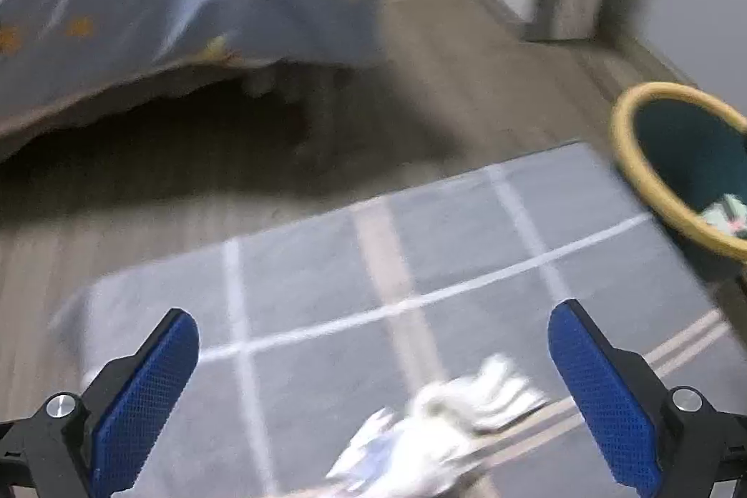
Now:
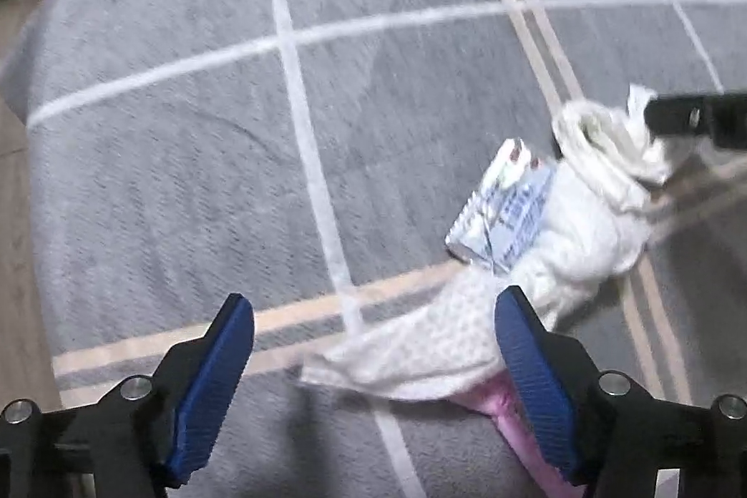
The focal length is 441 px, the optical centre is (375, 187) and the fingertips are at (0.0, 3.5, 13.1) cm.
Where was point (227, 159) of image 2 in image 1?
[208, 420]
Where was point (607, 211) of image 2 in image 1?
[428, 458]
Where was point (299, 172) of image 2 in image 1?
[248, 432]
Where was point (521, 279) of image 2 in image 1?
[370, 494]
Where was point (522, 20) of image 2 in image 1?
[399, 320]
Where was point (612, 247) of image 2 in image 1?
[431, 479]
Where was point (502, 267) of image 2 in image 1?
[363, 488]
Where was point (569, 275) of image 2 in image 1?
[399, 493]
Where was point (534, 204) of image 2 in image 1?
[387, 451]
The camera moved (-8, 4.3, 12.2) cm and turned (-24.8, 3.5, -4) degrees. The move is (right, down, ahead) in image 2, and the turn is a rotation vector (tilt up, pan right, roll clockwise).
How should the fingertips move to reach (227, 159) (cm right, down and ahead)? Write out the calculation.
In image 1: (208, 420)
Lens distortion: too large to triangulate
Depth by eye ≈ 17.3 cm
Right of the camera ≈ -6.1 cm
Down from the camera ≈ -1.2 cm
Offset = (right, down, depth) − fingertips = (-6.1, -1.2, 17.3) − (0.0, 3.5, 13.1) = (-6.1, -4.7, 4.2) cm
Between the fingers? no
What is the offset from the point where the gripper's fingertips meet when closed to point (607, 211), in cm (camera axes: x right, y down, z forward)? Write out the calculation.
In image 1: (428, 458)
Lens distortion: too large to triangulate
Depth by eye ≈ 14.8 cm
Right of the camera ≈ 8.6 cm
Down from the camera ≈ 0.9 cm
Offset = (right, down, depth) − fingertips = (8.6, 0.9, 14.8) − (0.0, 3.5, 13.1) = (8.6, -2.6, 1.7) cm
Between the fingers? no
